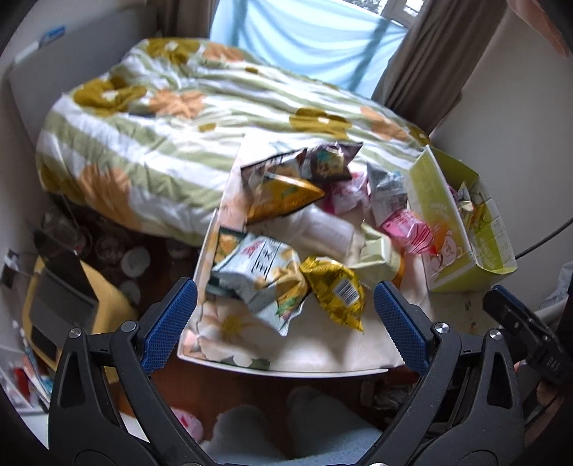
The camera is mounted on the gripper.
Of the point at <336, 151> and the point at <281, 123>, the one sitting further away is the point at <281, 123>.
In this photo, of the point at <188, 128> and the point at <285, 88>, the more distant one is the point at <285, 88>.
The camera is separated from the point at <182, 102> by 74.7 centimeters.
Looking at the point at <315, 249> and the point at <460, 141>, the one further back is the point at <460, 141>.
